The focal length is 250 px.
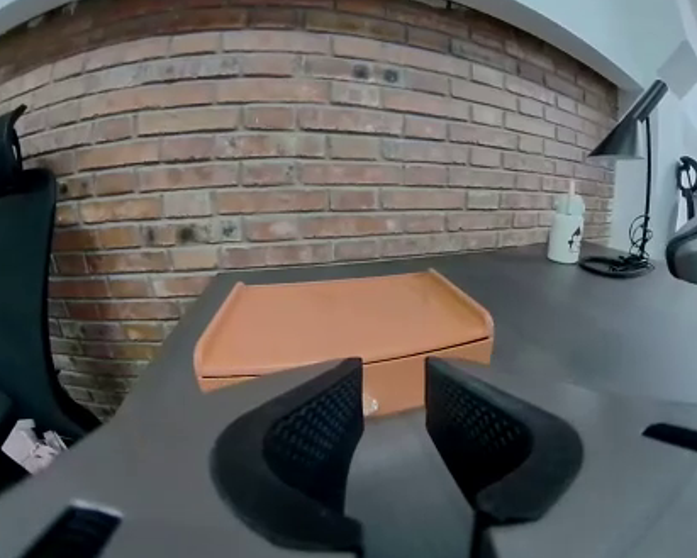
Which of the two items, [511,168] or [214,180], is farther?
[511,168]

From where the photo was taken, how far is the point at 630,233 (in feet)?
2.190

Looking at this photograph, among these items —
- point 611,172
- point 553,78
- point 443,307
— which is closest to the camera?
point 443,307

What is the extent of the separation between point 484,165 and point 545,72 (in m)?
0.444

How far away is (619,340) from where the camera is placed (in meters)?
0.238

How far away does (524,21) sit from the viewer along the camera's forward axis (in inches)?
14.37

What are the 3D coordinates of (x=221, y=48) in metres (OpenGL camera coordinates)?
(-0.308, 0.473, -0.411)

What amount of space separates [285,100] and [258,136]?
0.317 ft

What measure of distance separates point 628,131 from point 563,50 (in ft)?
1.363

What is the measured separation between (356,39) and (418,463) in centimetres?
73.5

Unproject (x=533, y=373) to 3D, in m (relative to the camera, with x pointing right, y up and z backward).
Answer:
(0.198, -0.116, -0.236)

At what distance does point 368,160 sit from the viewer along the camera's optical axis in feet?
1.794

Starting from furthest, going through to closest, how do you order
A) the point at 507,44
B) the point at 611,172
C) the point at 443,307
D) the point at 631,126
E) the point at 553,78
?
the point at 611,172 > the point at 553,78 > the point at 507,44 > the point at 631,126 > the point at 443,307

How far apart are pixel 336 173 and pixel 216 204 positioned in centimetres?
27.3

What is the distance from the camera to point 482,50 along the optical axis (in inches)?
18.29

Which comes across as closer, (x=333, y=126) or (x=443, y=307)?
(x=443, y=307)

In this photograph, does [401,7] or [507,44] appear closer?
[401,7]

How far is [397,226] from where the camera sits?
61.4cm

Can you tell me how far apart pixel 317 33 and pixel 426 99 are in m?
0.304

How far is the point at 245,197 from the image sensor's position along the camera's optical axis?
0.538 metres

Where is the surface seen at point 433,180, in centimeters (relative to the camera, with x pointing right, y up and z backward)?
(20.9, 24.7, -58.5)

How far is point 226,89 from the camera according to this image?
0.449 metres

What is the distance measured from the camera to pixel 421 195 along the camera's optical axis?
0.595 metres
